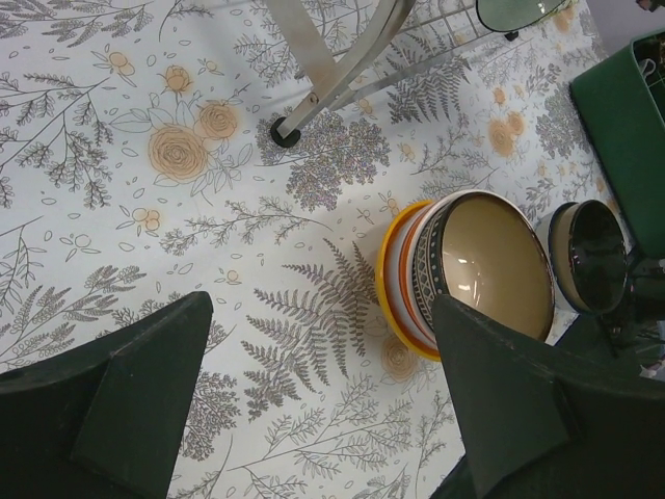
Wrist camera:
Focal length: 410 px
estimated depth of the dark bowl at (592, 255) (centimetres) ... 41.1
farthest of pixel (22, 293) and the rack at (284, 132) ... rack at (284, 132)
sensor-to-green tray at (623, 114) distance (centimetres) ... 52.7
